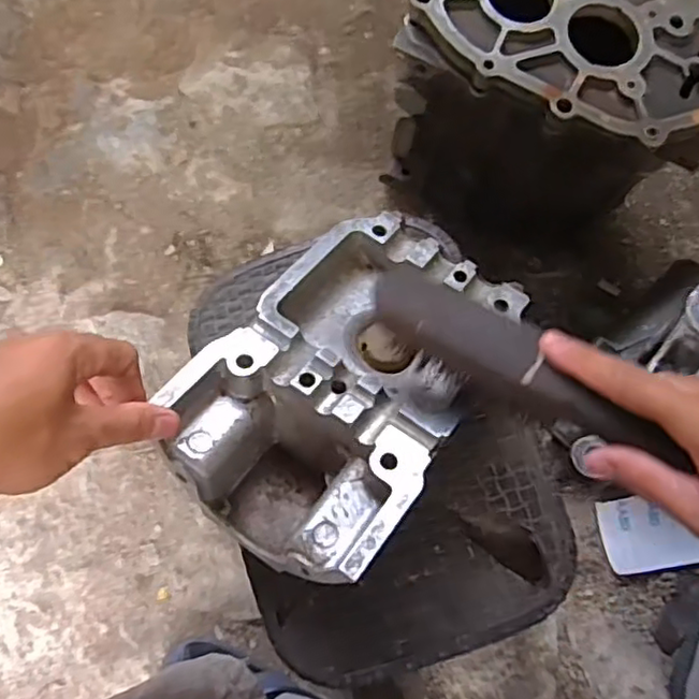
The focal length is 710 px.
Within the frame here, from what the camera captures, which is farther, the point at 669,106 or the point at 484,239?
the point at 484,239

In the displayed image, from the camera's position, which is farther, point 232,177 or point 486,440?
point 232,177

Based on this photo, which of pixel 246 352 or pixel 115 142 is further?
pixel 115 142

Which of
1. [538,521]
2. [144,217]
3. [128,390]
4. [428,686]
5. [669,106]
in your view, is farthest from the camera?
[144,217]

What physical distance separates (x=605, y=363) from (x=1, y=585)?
661 millimetres

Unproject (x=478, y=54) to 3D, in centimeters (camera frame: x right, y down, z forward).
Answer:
(10.2, -23.4, 56.4)

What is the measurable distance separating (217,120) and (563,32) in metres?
0.42

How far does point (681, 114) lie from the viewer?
1.863ft

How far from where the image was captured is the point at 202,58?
2.791ft

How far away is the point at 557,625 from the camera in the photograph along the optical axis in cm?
67.6

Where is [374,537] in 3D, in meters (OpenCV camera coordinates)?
(0.012, 0.093, 0.348)

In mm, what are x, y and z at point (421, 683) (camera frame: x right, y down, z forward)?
(68, 316, 666)

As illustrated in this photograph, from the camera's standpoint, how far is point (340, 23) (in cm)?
85.3

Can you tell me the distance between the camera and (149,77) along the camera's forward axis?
850mm

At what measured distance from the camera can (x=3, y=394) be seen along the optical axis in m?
0.29

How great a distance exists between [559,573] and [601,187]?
437mm

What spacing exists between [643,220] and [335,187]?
364 mm

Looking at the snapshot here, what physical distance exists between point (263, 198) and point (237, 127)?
0.304ft

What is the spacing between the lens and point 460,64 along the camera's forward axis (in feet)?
1.89

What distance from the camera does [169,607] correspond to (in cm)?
70.0

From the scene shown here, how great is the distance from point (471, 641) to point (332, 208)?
0.53 meters

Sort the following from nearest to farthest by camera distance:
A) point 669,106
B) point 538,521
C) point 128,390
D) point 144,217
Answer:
point 128,390 → point 538,521 → point 669,106 → point 144,217

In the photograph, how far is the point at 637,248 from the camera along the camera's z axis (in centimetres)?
80.0
